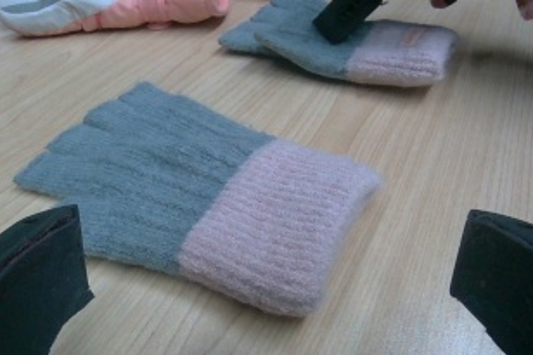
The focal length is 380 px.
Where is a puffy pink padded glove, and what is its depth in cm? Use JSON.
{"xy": [44, 18], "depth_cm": 30.4}
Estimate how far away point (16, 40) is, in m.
0.32
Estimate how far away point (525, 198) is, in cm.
16.4
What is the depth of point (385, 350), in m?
0.12
